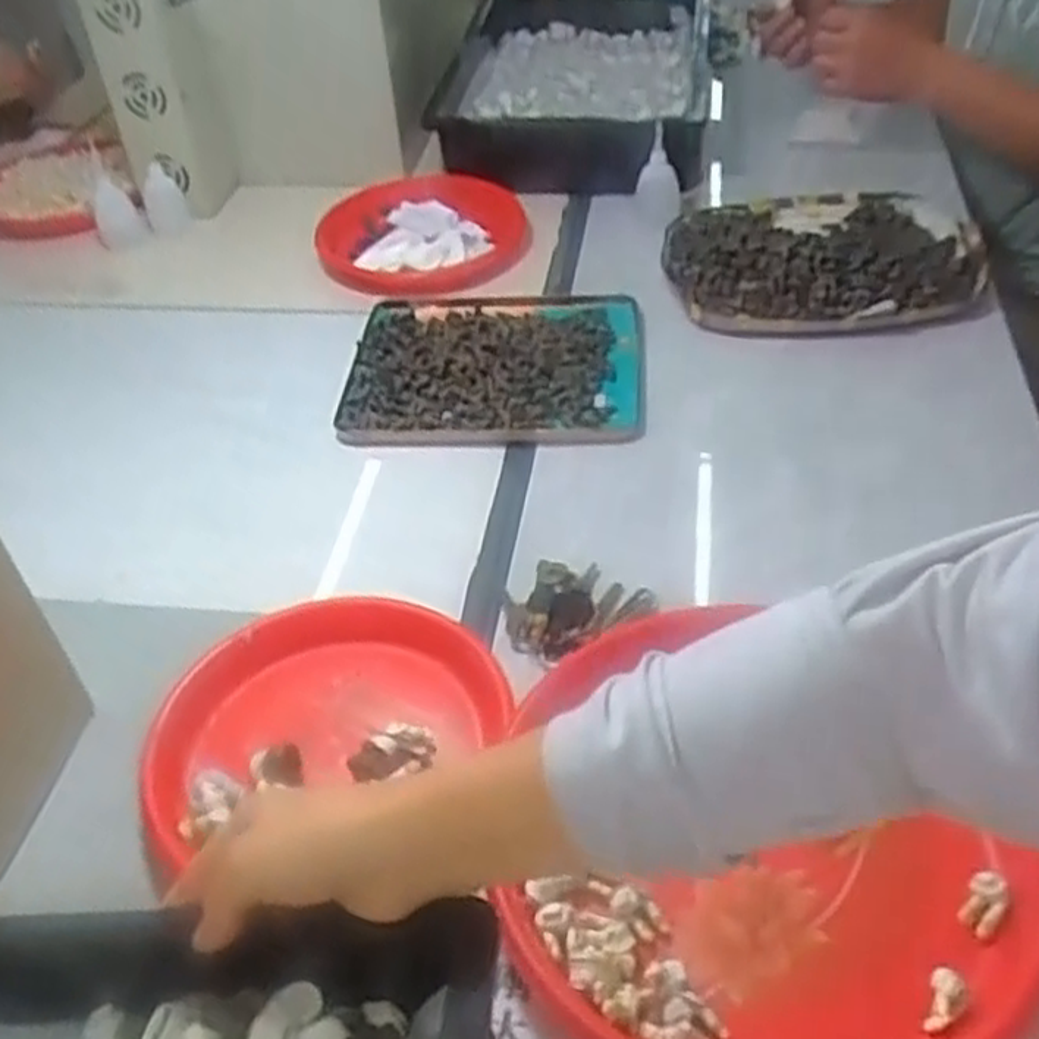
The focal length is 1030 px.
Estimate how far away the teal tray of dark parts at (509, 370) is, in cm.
93.6
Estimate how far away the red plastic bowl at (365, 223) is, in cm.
109.5
